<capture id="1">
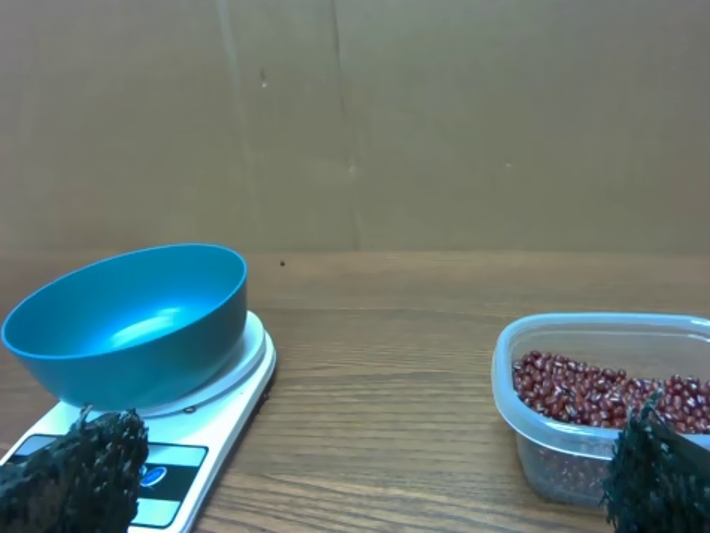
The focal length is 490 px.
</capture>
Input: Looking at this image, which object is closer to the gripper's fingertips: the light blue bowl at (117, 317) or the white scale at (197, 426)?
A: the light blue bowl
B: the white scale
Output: B
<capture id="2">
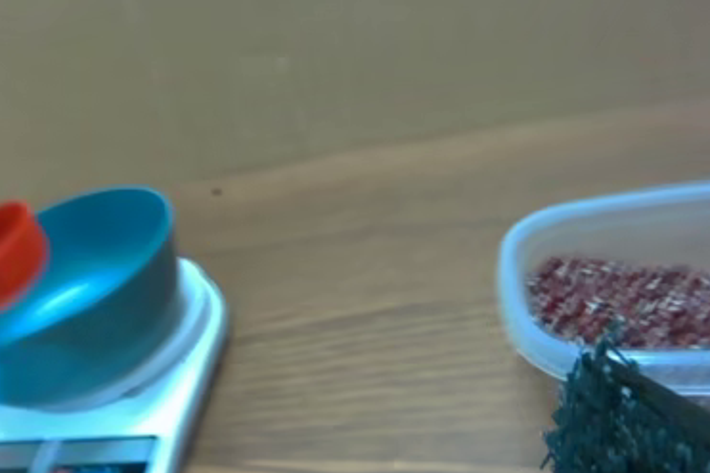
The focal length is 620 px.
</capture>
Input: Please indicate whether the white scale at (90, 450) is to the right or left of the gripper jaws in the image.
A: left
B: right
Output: A
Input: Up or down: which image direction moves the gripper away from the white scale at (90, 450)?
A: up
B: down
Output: A
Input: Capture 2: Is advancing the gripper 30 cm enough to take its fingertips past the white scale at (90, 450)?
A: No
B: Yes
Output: B
